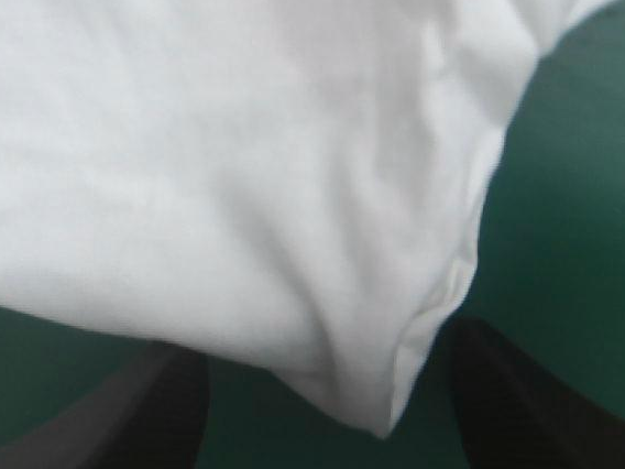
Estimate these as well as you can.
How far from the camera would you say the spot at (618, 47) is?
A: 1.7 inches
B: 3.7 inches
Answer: B
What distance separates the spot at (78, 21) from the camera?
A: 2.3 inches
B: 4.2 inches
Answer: B
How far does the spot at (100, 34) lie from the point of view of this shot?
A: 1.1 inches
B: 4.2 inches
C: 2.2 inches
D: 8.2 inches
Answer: B
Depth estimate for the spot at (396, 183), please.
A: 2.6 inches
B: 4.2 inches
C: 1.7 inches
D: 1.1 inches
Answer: B
